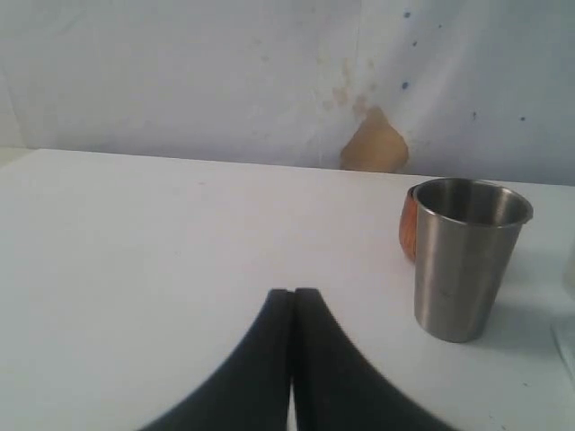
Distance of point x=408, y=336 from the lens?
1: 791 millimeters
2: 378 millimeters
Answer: 2
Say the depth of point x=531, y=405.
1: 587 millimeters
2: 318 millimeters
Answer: 2
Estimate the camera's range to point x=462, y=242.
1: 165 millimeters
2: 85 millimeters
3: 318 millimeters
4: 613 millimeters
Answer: 3
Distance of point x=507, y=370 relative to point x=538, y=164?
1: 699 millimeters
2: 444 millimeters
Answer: 2
